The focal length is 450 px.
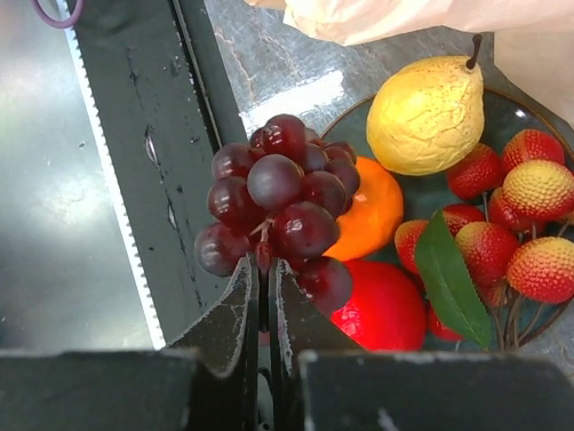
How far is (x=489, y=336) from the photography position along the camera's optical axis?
0.274 metres

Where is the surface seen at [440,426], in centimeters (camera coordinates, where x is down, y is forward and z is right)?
(1.5, 3.2, 1.1)

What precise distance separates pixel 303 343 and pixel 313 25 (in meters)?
0.171

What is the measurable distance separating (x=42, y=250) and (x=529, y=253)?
47.9cm

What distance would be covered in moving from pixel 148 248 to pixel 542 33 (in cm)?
37.4

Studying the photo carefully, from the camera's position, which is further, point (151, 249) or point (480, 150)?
point (151, 249)

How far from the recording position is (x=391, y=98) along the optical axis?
0.936 ft

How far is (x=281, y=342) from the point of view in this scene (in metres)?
0.084

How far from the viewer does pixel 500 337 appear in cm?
28.2

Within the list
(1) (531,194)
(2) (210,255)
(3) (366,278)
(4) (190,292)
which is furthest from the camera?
(4) (190,292)

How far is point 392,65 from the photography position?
1.185 ft

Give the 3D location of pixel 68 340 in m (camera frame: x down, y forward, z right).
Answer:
(0.140, 0.492, -0.245)

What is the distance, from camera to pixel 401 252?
0.995 ft

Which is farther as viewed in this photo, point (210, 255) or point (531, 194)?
point (531, 194)

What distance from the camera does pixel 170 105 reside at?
43.0cm

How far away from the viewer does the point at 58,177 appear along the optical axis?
482mm

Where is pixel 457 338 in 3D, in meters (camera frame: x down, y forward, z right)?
(0.086, 0.315, 0.119)

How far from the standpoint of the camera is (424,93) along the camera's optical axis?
271mm

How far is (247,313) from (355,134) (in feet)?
0.913

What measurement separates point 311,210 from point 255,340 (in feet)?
0.241

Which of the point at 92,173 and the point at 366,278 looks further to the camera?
the point at 92,173

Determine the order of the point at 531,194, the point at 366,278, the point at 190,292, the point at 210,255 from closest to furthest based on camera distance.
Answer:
the point at 210,255 < the point at 531,194 < the point at 366,278 < the point at 190,292

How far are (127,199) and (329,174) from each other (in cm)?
33.4
